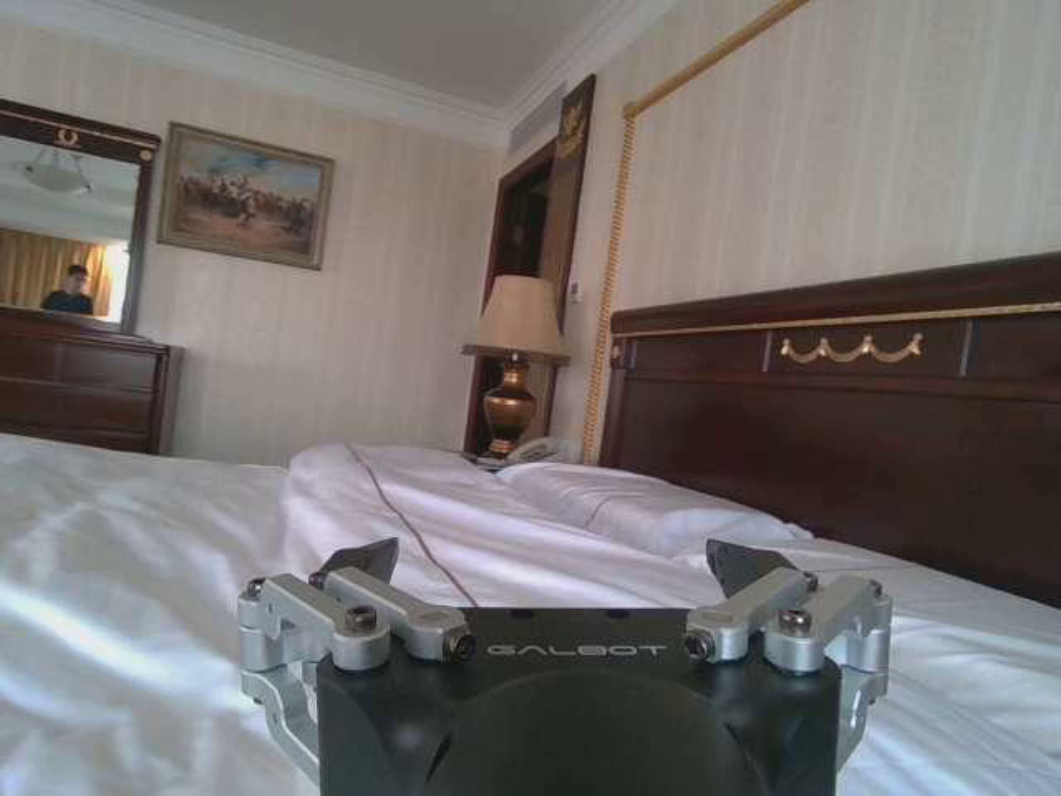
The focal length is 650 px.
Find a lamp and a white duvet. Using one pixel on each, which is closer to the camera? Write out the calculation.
Lamp: pixel (518, 330), depth ≈ 245.5 cm
White duvet: pixel (130, 554), depth ≈ 75.2 cm
Compare the depths: 75.2 < 245.5
Closer to the camera: white duvet
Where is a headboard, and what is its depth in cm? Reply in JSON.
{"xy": [882, 410], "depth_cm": 124.6}
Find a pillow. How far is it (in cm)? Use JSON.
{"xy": [660, 518], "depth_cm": 129.9}
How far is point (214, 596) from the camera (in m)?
0.691
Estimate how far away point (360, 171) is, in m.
3.557
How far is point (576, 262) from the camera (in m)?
2.704
